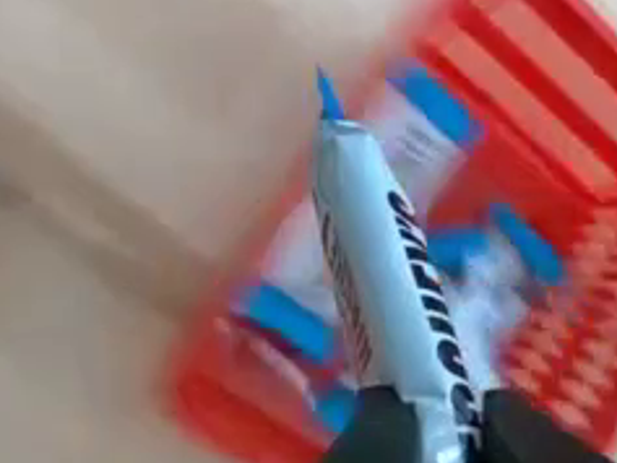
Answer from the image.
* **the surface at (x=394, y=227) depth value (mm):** 118
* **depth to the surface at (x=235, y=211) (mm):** 253
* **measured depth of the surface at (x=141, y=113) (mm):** 247
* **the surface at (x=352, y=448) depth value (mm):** 84
